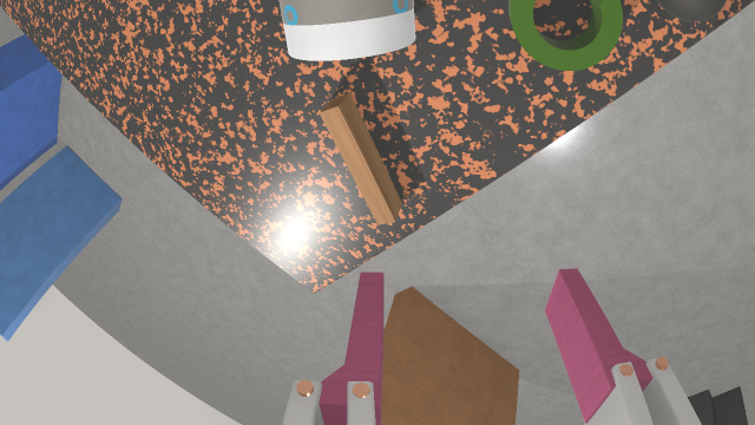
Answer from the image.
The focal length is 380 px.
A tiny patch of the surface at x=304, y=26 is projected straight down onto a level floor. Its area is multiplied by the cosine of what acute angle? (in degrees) about 17°
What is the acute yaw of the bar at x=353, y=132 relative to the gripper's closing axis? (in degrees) about 67°
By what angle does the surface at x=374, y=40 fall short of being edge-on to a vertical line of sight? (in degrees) about 52°
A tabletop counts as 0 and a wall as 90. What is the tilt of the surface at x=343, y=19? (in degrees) about 17°
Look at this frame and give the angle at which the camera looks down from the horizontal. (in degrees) about 47°
